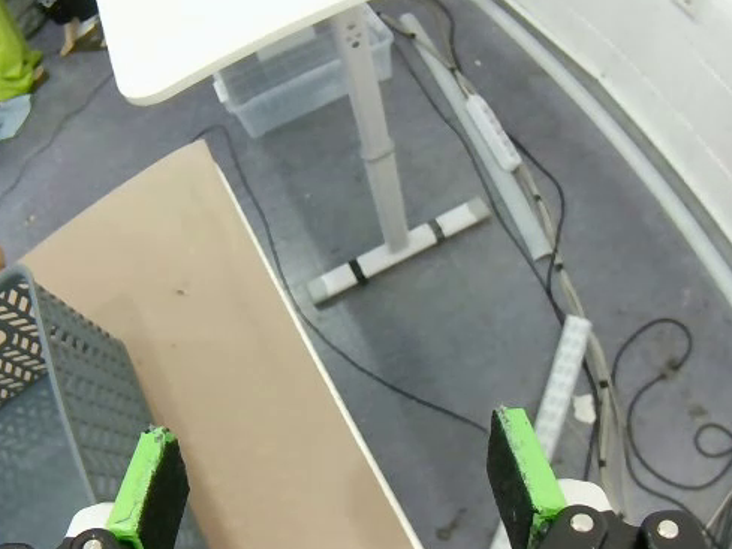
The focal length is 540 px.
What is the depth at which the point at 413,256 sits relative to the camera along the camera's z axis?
4.855ft

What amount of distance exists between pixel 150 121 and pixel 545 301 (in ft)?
4.836

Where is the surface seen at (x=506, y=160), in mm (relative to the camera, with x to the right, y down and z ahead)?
(415, -339, 1551)

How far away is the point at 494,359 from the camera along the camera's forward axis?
132.5 centimetres

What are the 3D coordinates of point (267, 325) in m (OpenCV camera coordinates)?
(-0.082, 0.042, 0.442)

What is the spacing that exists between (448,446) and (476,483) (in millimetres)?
114

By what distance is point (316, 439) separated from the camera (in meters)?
0.395

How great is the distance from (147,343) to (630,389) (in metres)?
1.167

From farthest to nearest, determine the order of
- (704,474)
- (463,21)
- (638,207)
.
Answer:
(463,21)
(638,207)
(704,474)

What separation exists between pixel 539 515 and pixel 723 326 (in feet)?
4.898

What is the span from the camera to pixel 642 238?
1398 millimetres

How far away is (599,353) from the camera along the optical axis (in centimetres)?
126.8

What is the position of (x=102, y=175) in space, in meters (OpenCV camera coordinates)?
(-0.917, -0.358, 1.731)

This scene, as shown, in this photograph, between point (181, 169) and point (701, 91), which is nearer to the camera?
point (181, 169)

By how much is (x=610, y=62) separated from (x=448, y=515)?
135.6 cm

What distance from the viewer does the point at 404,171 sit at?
5.250 ft

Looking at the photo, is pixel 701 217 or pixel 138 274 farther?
pixel 701 217

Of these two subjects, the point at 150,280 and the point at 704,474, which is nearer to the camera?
the point at 150,280

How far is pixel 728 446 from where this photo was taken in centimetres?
111.2

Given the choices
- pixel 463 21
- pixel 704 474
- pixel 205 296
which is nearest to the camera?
pixel 205 296

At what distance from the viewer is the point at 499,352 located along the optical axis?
1331 millimetres

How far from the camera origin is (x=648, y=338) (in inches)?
49.91

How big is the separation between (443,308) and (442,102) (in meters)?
0.722
